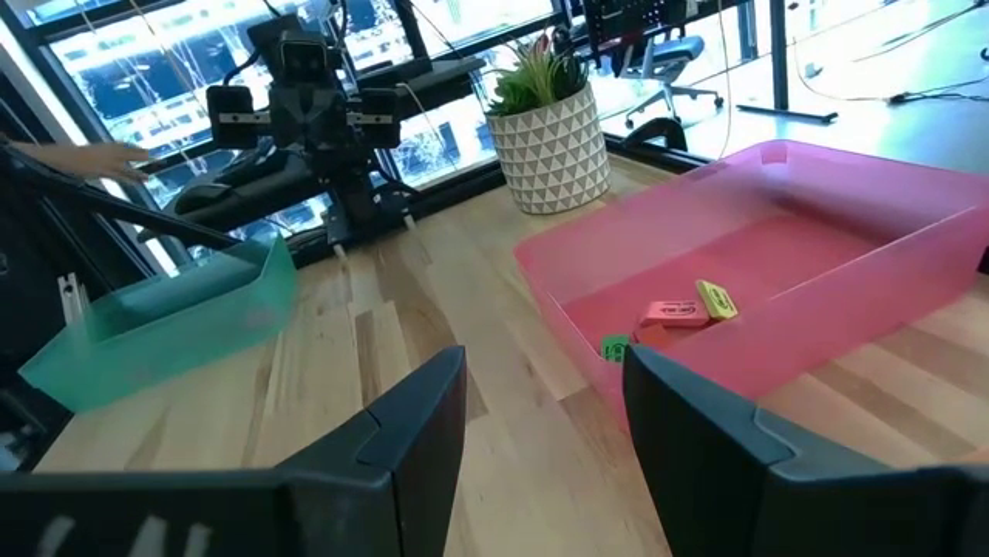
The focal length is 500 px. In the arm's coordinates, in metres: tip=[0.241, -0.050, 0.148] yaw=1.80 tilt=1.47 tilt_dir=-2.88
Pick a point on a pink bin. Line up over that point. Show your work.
Pink bin: pixel (839, 237)
Going straight down, the gripper lands: below the image
Error right in the image ≈ 0.219 m
Error up in the image ≈ 0.279 m
Image right, in the arm's axes = (cos(yaw), sin(yaw)) = (cos(1.80), sin(1.80)) = (-0.227, 0.974)
Image up, in the arm's axes = (-sin(yaw), cos(yaw)) = (-0.974, -0.227)
Move = error right × image right + error up × image up = 0.219 × (-0.227, 0.974) + 0.279 × (-0.974, -0.227) = (-0.321, 0.150) m
New position = tip + move = (0.241, -0.050) + (-0.321, 0.150) = (-0.080, 0.100) m
Length of the move = √((-0.321)² + 0.150²) = 0.354 m
Lined up before the move (within 0.02 m)? 0.354 ≥ 0.02, so no
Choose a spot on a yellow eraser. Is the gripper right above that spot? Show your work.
Yellow eraser: pixel (719, 299)
Going straight down, the gripper lands: below the image
Error right in the image ≈ 0.105 m
Error up in the image ≈ 0.224 m
Image right, in the arm's axes = (cos(yaw), sin(yaw)) = (cos(1.80), sin(1.80)) = (-0.227, 0.974)
Image up, in the arm's axes = (-sin(yaw), cos(yaw)) = (-0.974, -0.227)
Move = error right × image right + error up × image up = 0.105 × (-0.227, 0.974) + 0.224 × (-0.974, -0.227) = (-0.242, 0.051) m
New position = tip + move = (0.241, -0.050) + (-0.242, 0.051) = (-0.001, 0.001) m
Length of the move = √((-0.242)² + 0.051²) = 0.247 m
Lined up (within 0.02 m)? 0.247 ≥ 0.02, so no
